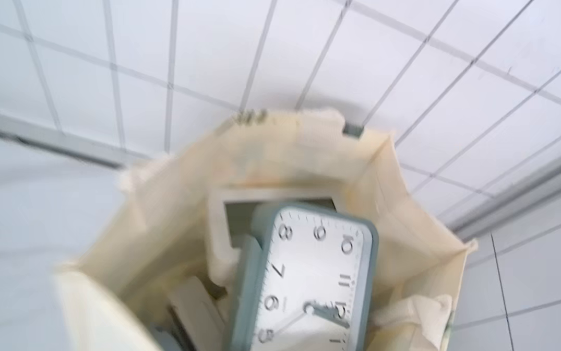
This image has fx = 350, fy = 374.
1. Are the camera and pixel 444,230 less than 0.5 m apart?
yep
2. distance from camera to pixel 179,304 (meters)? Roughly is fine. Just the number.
0.34
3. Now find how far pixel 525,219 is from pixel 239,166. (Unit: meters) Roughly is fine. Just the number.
0.40
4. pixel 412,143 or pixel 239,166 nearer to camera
pixel 239,166
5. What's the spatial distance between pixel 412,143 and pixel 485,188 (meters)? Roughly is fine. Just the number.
0.14
